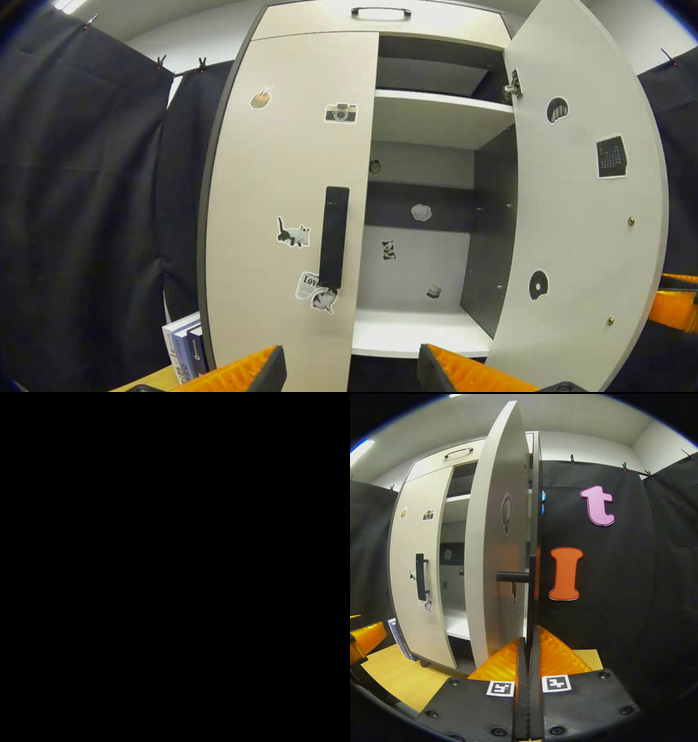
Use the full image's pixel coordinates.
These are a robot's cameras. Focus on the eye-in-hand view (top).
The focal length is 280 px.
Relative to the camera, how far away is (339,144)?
38.6 cm

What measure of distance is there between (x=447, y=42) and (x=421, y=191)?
0.401 metres

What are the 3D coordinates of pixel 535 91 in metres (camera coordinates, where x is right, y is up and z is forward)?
(0.261, 0.176, 0.293)

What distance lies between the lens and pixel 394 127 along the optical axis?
543mm

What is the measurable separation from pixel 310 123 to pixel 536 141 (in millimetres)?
331

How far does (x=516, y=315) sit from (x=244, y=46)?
2.334ft

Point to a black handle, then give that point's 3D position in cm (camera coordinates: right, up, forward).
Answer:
(380,12), at (5.9, 40.8, 41.2)

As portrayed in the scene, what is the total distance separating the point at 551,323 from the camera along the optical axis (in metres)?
0.214

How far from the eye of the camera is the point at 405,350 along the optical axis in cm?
36.1

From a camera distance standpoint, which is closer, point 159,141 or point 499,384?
point 499,384

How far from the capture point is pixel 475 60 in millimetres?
440

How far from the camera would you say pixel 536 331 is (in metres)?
0.238

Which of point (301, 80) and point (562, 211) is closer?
point (562, 211)

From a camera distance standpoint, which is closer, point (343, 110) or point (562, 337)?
point (562, 337)

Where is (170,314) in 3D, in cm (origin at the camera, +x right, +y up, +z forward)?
(-79.5, -57.2, 90.0)

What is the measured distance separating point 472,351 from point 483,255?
0.241 m

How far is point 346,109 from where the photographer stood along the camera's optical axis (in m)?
0.391

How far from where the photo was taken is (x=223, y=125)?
0.415 m
